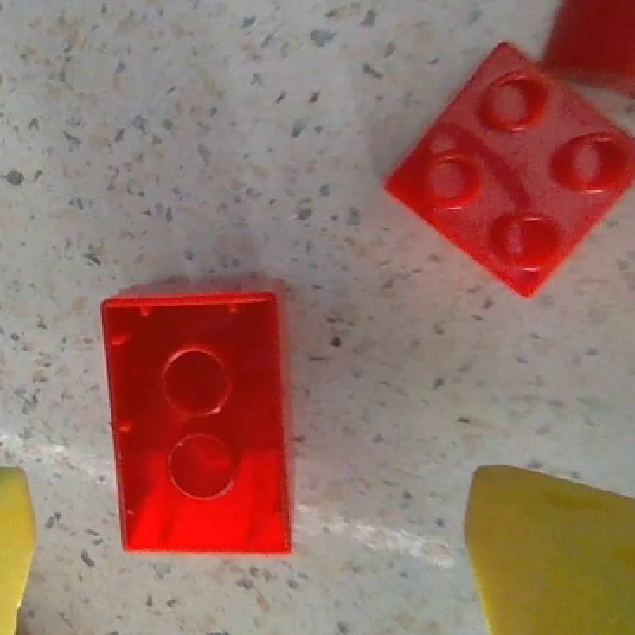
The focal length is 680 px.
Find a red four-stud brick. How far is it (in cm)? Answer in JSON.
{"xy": [518, 168], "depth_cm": 11.0}
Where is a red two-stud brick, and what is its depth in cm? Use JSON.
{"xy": [198, 419], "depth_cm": 12.2}
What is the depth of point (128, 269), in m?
0.144
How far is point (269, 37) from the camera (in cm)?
13.5
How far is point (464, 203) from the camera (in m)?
0.112
